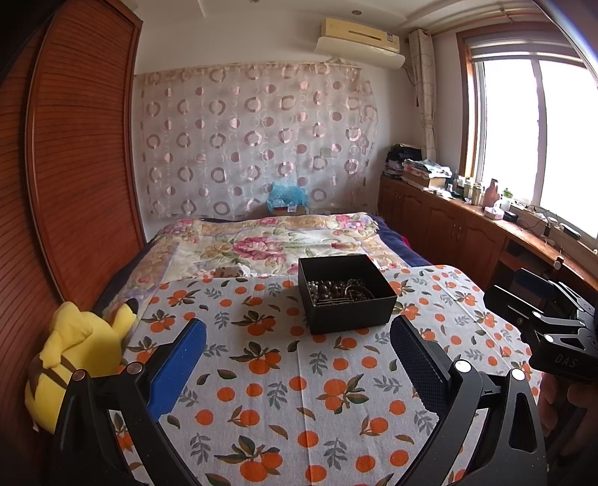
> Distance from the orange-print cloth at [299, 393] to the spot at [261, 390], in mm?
45 millimeters.
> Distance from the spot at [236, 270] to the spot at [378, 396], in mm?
624 millimeters.
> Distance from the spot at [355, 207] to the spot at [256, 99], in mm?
1445 millimeters.
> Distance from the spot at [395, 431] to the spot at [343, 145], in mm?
2212 millimeters.
